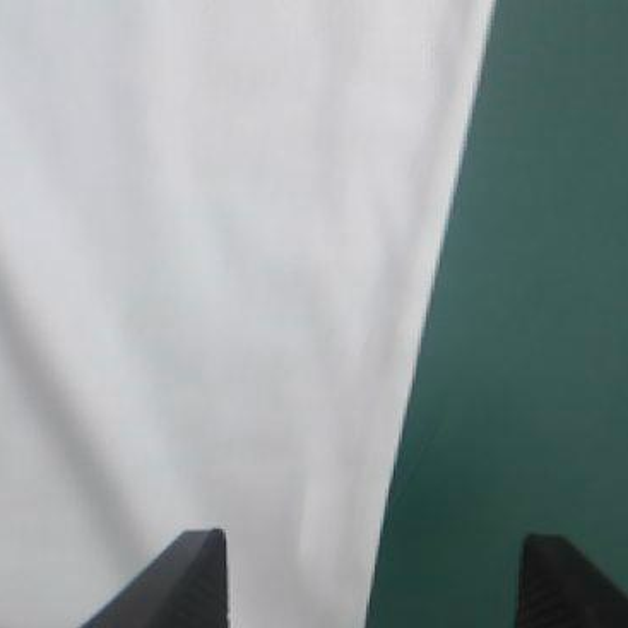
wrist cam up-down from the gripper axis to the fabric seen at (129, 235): up 0.028 m
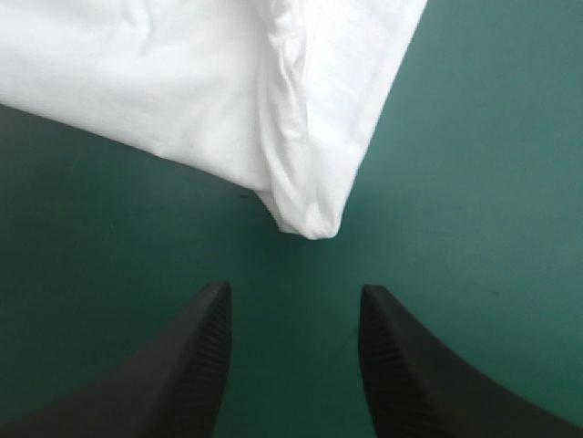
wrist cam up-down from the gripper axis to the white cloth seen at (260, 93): up 0.048 m
